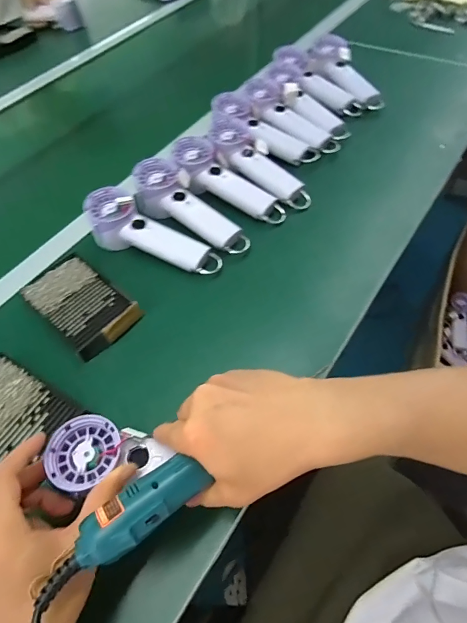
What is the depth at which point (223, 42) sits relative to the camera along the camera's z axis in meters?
1.227

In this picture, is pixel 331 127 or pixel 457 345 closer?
pixel 331 127

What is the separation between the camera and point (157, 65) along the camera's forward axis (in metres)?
1.199

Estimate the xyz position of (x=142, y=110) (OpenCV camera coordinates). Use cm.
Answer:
(-29.7, -65.6, 124.5)

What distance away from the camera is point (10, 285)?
568mm

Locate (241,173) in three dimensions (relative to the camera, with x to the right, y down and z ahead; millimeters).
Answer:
(13, -208, 575)

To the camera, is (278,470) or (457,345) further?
(457,345)

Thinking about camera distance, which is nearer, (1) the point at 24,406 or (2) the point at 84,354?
(1) the point at 24,406

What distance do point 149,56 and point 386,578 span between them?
1382 mm

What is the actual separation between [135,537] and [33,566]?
6.8 centimetres

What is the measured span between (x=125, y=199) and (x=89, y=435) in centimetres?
30.5

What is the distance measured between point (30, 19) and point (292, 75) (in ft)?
2.711

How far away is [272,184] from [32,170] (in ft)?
2.835

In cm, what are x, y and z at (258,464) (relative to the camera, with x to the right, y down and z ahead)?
(1.7, 10.5, 26.2)

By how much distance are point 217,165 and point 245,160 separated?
0.044 meters

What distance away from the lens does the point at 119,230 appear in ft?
1.678

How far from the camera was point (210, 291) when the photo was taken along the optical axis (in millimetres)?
591

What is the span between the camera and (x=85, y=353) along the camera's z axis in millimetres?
443

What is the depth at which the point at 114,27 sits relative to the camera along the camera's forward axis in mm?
1106

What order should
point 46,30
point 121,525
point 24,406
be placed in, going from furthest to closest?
point 46,30 > point 24,406 > point 121,525

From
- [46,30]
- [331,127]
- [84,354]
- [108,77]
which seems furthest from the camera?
[108,77]

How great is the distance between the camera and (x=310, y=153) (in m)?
0.628

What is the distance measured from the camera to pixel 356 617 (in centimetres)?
37.2
